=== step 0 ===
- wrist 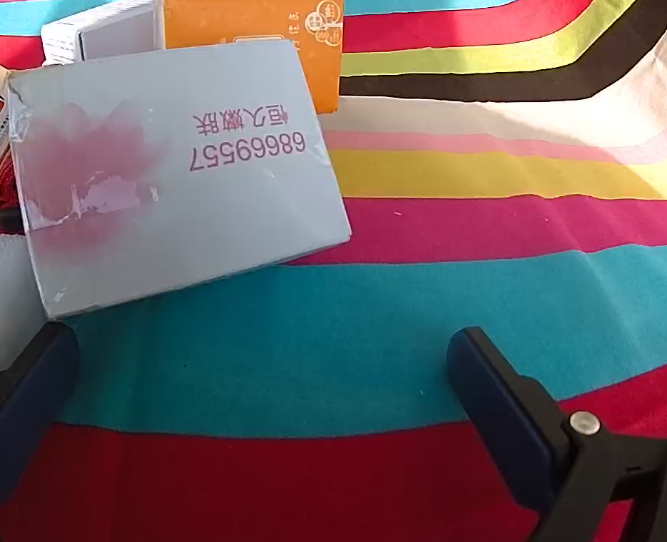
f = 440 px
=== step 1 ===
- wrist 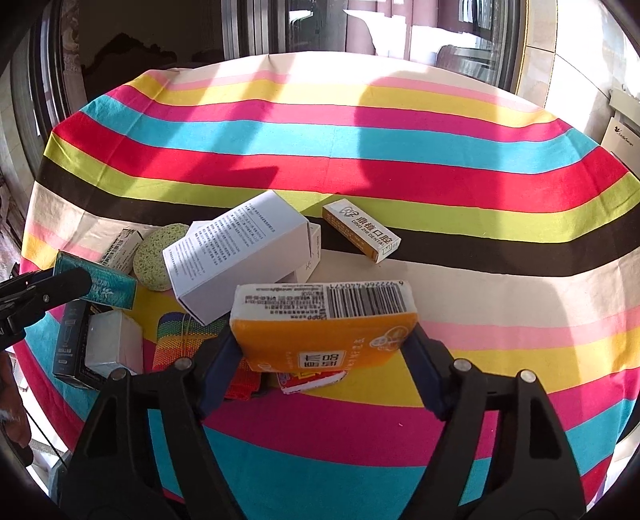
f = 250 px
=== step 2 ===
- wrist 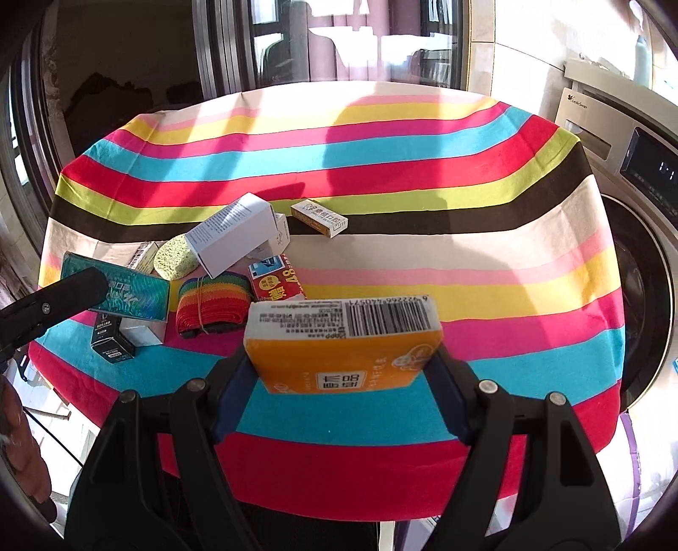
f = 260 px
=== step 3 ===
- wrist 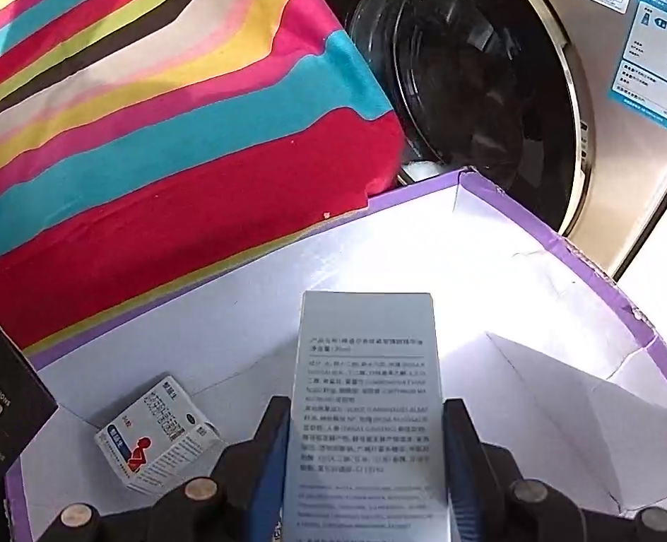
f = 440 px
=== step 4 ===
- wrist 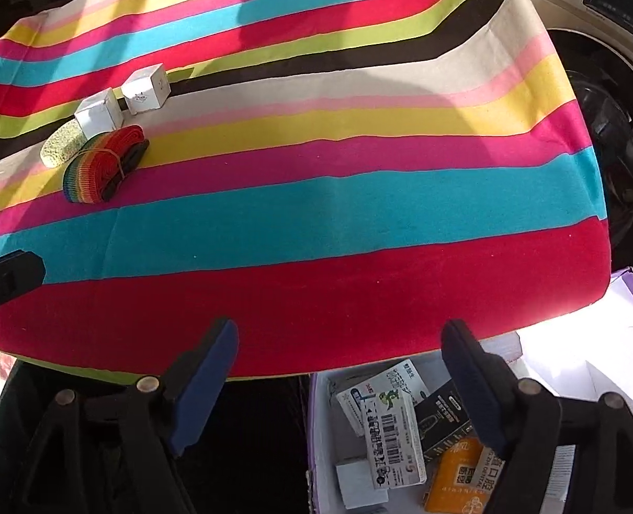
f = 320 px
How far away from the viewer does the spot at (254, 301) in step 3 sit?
249 millimetres.
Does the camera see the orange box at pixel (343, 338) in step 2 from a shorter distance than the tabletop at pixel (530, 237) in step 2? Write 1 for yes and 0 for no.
1
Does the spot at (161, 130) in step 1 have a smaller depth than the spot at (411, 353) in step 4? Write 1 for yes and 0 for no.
0
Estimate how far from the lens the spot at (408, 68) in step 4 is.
291 millimetres.
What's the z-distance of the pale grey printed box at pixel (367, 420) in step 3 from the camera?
104 millimetres.
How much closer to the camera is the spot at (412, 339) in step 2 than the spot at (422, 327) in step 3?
34 millimetres.
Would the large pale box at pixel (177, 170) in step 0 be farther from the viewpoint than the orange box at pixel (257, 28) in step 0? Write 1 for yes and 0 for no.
0
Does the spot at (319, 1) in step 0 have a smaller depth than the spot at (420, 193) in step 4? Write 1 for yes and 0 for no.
1
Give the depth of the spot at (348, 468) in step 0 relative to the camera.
97 millimetres.
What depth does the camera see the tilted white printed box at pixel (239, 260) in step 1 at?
118 millimetres.
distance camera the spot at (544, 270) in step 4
165 millimetres.
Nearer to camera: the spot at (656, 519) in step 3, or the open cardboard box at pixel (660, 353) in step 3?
The spot at (656, 519) in step 3.
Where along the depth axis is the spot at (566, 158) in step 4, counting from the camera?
199 millimetres.
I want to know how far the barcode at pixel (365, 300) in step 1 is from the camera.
92 millimetres.
